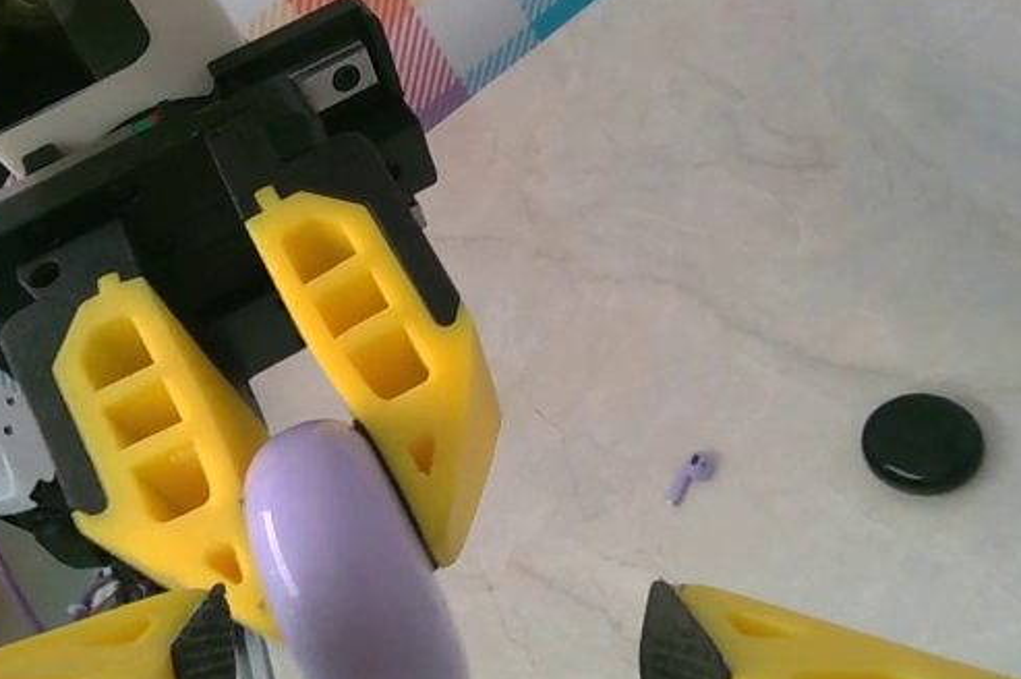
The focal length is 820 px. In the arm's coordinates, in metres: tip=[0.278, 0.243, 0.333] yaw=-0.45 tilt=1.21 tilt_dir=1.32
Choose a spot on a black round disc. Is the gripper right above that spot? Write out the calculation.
Black round disc: at (922, 444)
Spot straight below the gripper: below the image
Error right in the image ≈ 0.091 m
Error up in the image ≈ 0.164 m
Image right, in the arm's axes = (cos(yaw), sin(yaw)) = (cos(-0.45), sin(-0.45)) = (0.900, -0.435)
Image up, in the arm's axes = (-sin(yaw), cos(yaw)) = (0.435, 0.900)
Move = error right × image right + error up × image up = 0.091 × (0.900, -0.435) + 0.164 × (0.435, 0.900) = (0.153, 0.108) m
New position = tip + move = (0.278, 0.243) + (0.153, 0.108) = (0.431, 0.351) m
Length of the move = √(0.153² + 0.108²) = 0.187 m
Lined up (within 0.02 m)? 0.187 ≥ 0.02, so no
